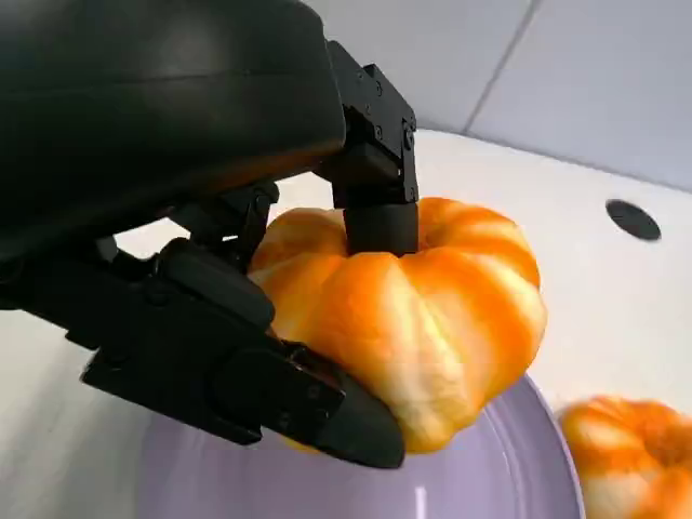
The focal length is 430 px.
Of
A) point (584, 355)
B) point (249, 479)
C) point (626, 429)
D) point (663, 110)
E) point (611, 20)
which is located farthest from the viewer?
point (663, 110)

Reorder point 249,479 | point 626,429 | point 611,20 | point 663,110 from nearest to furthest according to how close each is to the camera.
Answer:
point 249,479 < point 626,429 < point 611,20 < point 663,110

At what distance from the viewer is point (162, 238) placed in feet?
0.894

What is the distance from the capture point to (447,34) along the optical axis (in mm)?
361

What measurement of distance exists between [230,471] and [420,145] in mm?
326

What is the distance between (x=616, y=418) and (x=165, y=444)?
237 millimetres

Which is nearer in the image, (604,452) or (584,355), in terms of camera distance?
(604,452)

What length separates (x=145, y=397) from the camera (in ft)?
0.252

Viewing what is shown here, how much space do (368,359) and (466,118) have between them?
38.3cm

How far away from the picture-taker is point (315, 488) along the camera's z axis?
198mm

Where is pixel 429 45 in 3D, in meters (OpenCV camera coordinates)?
(0.068, -0.189, 0.371)

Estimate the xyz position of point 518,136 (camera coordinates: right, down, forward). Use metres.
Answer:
(0.173, -0.130, 0.440)

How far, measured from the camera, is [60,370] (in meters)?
0.206

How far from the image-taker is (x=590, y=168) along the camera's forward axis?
1.523ft

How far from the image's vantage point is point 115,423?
19.8 centimetres

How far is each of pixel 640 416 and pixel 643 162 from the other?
12.53 inches

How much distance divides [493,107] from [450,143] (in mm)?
52

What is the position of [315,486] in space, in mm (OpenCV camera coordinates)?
(-17, 106, 199)

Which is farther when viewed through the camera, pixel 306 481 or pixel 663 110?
pixel 663 110

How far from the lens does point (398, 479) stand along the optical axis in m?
0.209

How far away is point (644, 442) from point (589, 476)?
1.88 inches

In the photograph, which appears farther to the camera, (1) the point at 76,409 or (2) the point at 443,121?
(2) the point at 443,121

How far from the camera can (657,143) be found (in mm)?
433
